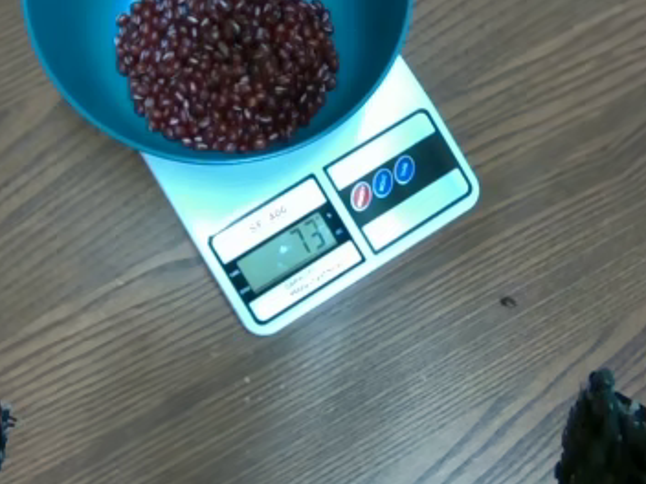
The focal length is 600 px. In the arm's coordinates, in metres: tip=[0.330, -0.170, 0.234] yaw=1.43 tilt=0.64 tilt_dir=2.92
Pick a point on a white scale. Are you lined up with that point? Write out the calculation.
White scale: at (298, 219)
Going straight down, the gripper lands at: (268, 342)
Error right in the picture ~ 0.016 m
Error up in the picture ~ 0.066 m
Picture right, in the arm's axes = (cos(yaw), sin(yaw)) = (cos(1.43), sin(1.43)) = (0.140, 0.990)
Picture up, in the arm's axes = (-sin(yaw), cos(yaw)) = (-0.990, 0.140)
Move = error right * picture right + error up * picture up = 0.016 * (0.140, 0.990) + 0.066 * (-0.990, 0.140) = (-0.063, 0.025) m
Target = tip + move = (0.330, -0.170) + (-0.063, 0.025) = (0.267, -0.145) m
Distance to move = sqrt((-0.063)**2 + 0.025**2) = 0.068 m
Lined up (within 0.02 m)? 0.068 >= 0.02, so no
